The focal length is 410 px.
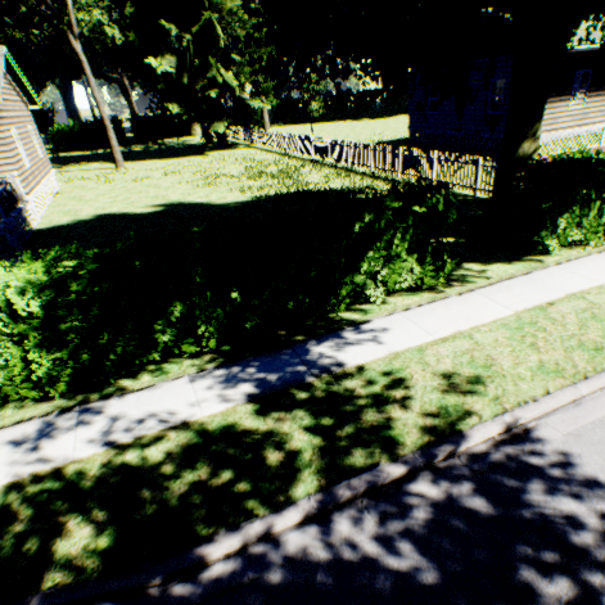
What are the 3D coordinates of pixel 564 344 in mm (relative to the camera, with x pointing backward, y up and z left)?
(-6378, -692, -4160)

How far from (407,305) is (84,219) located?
627 inches

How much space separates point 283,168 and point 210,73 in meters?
14.8

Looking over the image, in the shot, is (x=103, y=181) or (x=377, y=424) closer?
(x=377, y=424)

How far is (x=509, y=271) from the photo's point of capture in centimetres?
933

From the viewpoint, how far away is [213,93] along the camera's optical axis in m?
33.1

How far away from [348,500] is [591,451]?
293 cm

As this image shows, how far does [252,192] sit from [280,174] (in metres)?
4.16

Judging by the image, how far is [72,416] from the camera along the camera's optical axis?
5.99 metres

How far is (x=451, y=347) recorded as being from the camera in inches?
261

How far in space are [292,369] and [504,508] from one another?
354 cm

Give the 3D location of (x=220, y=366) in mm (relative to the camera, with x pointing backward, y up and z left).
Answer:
(-6816, -1098, 1364)

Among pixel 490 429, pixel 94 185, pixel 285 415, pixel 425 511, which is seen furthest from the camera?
pixel 94 185

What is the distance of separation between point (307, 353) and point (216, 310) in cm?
174

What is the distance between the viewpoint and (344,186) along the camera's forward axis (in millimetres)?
19366

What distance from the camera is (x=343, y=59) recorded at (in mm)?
10674

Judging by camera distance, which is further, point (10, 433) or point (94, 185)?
point (94, 185)

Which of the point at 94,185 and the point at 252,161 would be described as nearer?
the point at 94,185

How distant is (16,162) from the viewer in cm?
1800

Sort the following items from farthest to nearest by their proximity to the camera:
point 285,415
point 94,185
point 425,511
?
point 94,185 → point 285,415 → point 425,511

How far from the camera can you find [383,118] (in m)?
54.4

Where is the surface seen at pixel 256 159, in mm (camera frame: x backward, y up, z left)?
(-30208, 9822, 3197)

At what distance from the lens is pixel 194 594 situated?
359 centimetres
